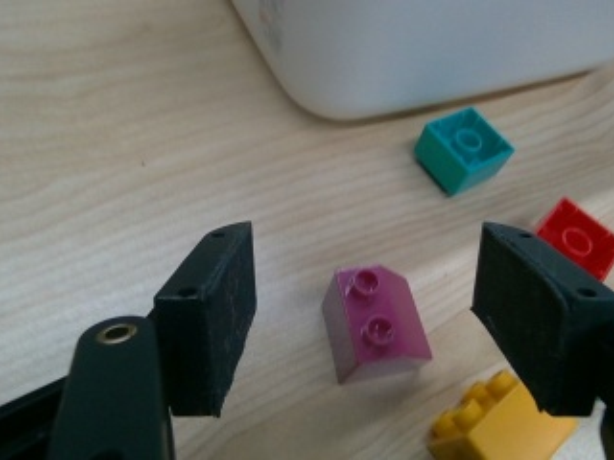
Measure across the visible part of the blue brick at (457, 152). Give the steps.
True span: about 3.7 cm
Opposite edges: (432, 174), (489, 125)
Span in the image = sqrt((489 - 432)^2 + (174 - 125)^2) = 75 px
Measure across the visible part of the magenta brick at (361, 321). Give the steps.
True span: about 3.1 cm
Opposite edges: (329, 329), (415, 310)
Span in the image = sqrt((415 - 329)^2 + (329 - 310)^2) = 88 px
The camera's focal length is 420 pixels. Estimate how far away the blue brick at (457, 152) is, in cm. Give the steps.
Distance from the camera = focal length * true span / span in the image = 420 * 3.7 / 75 = 20.7 cm
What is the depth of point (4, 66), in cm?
19.5
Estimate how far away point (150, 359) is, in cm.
6.1
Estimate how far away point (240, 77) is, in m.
0.220
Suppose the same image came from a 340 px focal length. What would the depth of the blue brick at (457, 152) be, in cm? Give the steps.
Distance from the camera = focal length * true span / span in the image = 340 * 3.7 / 75 = 16.8 cm
